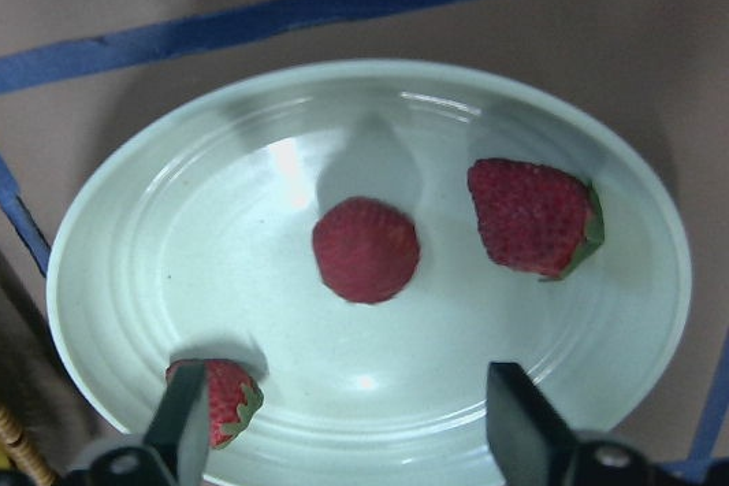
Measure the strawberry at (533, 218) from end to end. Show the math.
Physical size ≈ 3.4 cm
Edges: (475, 203), (602, 236)
Size in the image = √((602 − 475)² + (236 − 203)²) = 131 px
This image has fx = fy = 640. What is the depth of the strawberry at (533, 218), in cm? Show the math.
Distance from the camera = focal length × physical size ÷ size in the image = 640 × 3.4 ÷ 131 = 16.6 cm
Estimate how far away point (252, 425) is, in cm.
26.0
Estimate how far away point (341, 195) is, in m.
0.191
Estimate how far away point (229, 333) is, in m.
0.231
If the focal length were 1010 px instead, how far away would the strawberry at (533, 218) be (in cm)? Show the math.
Distance from the camera = focal length × physical size ÷ size in the image = 1010 × 3.4 ÷ 131 = 26.2 cm
